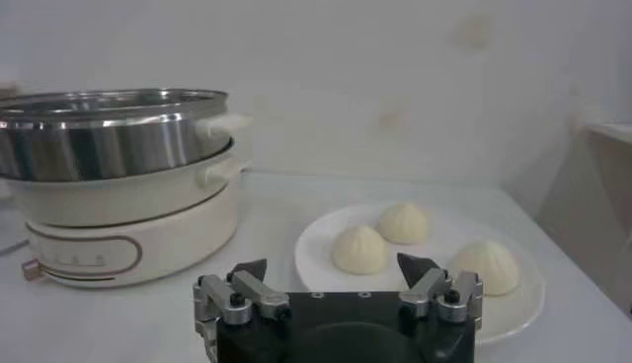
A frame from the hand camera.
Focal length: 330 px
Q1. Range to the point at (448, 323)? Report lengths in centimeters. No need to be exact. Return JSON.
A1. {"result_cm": 15}

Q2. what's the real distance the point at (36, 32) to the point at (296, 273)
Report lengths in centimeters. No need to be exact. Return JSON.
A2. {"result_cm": 93}

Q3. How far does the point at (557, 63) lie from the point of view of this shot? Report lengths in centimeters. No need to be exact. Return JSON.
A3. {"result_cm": 63}

